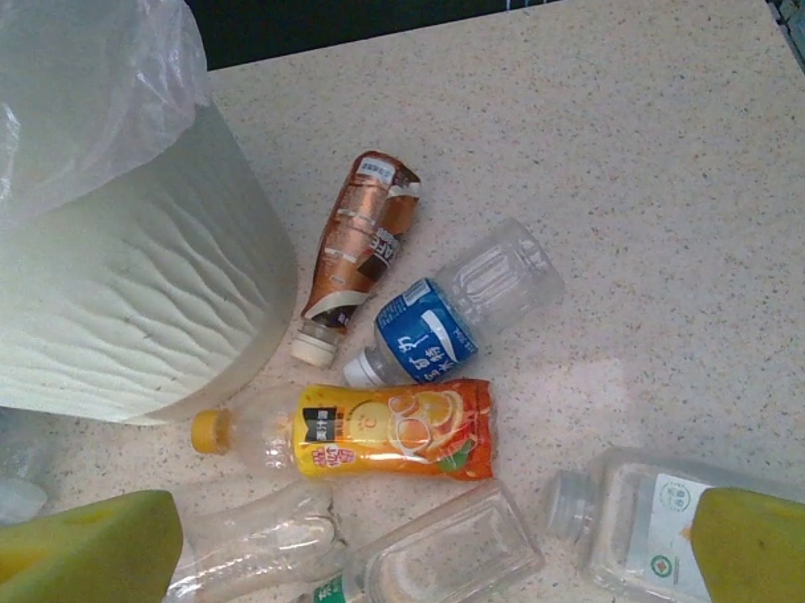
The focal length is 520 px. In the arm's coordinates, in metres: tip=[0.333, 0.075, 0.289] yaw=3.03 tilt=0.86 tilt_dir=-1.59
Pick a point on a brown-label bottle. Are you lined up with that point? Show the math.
Brown-label bottle: at (356, 239)
Where the gripper would land if it went straight down: (474, 531)
Error right in the image: about -0.077 m
Error up in the image: about 0.198 m
Image right, in the arm's axes = (cos(yaw), sin(yaw)) = (cos(3.03), sin(3.03)) = (-0.994, 0.111)
Image up, in the arm's axes = (-sin(yaw), cos(yaw)) = (-0.111, -0.994)
Move = error right * image right + error up * image up = -0.077 * (-0.994, 0.111) + 0.198 * (-0.111, -0.994) = (0.055, -0.205) m
Target = tip + move = (0.333, 0.075) + (0.055, -0.205) = (0.388, -0.130) m
Length of the move = sqrt(0.055^2 + (-0.205)^2) = 0.212 m
Lined up (within 0.02 m)? 0.212 >= 0.02, so no
